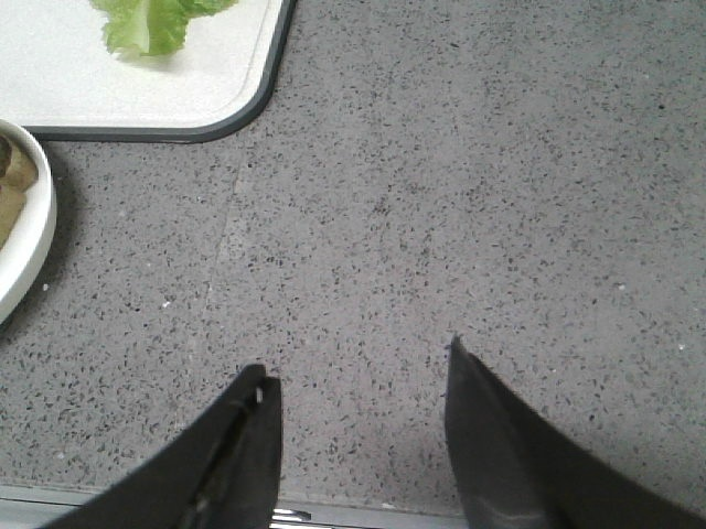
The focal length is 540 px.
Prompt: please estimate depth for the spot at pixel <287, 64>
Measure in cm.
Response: about 35.5cm

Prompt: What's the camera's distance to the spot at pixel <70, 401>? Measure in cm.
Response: about 25.4cm

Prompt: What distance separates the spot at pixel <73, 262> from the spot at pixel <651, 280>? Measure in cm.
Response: about 29.0cm

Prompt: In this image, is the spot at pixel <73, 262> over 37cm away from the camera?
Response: nope

